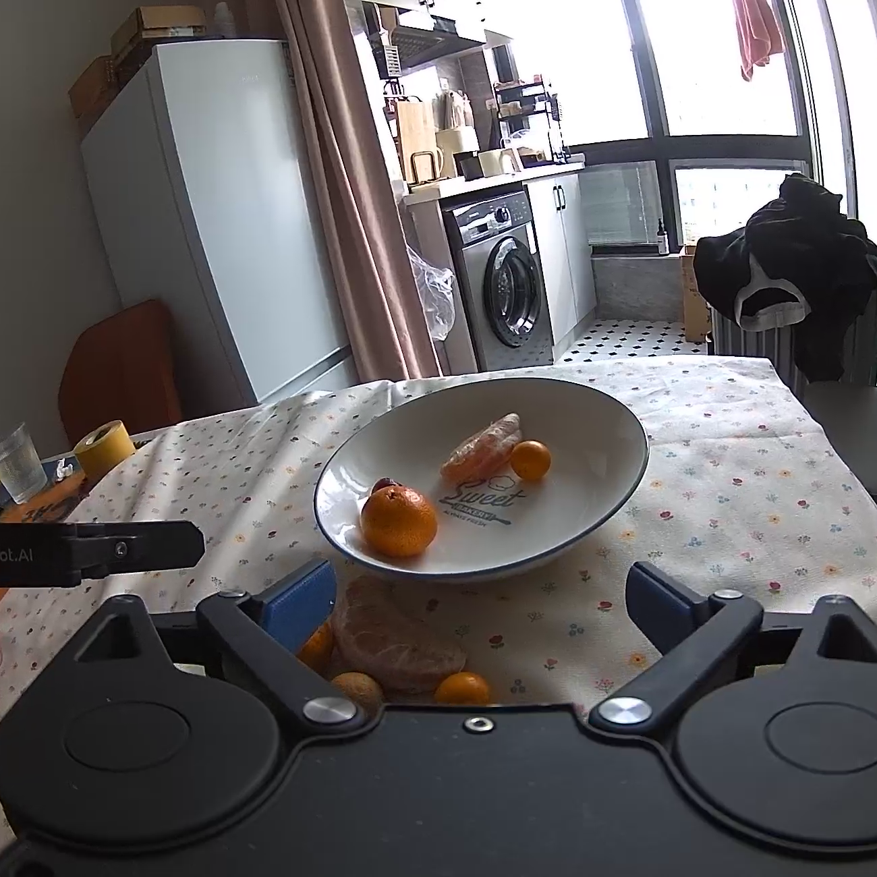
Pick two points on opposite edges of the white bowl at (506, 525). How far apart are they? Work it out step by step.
Real size: about 19.6 cm
Opposite edges: (314, 505), (647, 455)
Apparent size = sqrt((647 - 314)^2 + (505 - 455)^2) = 337 px
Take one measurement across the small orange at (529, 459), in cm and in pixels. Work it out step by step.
Real size: about 2.6 cm
Opposite edges: (512, 451), (549, 469)
Apparent size = sqrt((549 - 512)^2 + (469 - 451)^2) = 41 px
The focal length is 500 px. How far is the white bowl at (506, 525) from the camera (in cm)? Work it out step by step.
Distance = focal length * real size / apparent size = 500 * 19.6 / 337 = 29.1 cm
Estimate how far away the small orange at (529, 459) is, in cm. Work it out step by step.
Distance = focal length * real size / apparent size = 500 * 2.6 / 41 = 31.7 cm
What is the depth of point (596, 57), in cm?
204.9
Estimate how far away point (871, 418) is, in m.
0.772
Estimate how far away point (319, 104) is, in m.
0.982
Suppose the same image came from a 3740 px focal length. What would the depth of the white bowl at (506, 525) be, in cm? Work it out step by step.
Distance = focal length * real size / apparent size = 3740 * 19.6 / 337 = 217.5 cm
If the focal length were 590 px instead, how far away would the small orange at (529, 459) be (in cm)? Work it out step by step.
Distance = focal length * real size / apparent size = 590 * 2.6 / 41 = 37.4 cm
